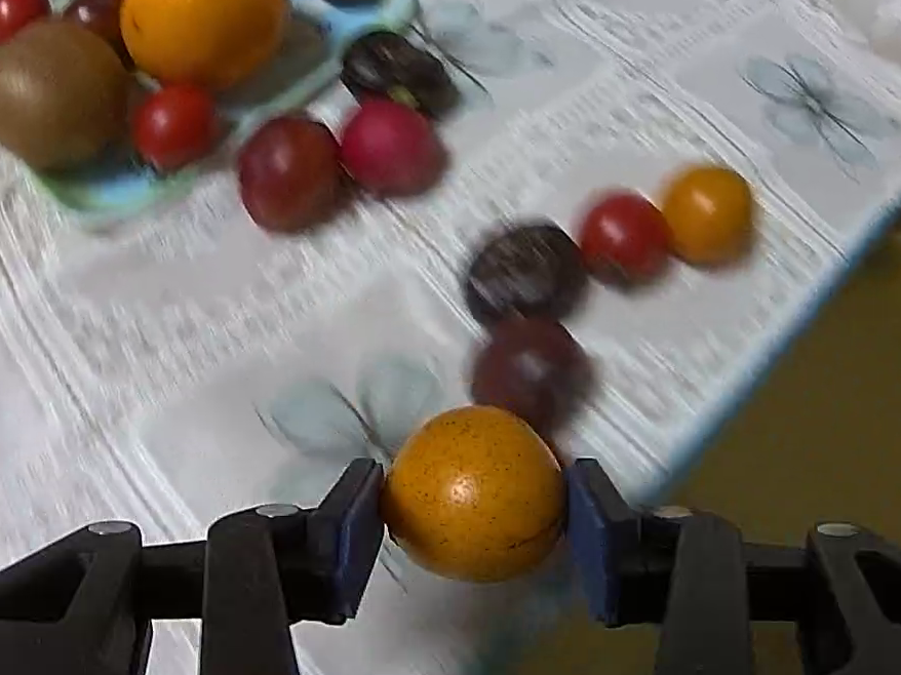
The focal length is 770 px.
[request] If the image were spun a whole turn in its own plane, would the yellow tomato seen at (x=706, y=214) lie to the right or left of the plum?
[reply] right
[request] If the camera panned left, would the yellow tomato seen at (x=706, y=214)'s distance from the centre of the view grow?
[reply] yes
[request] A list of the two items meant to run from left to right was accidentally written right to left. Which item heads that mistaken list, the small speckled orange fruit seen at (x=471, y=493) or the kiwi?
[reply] the small speckled orange fruit
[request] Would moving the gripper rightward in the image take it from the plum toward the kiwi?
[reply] no
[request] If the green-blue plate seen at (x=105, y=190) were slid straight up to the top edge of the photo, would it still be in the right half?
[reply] no
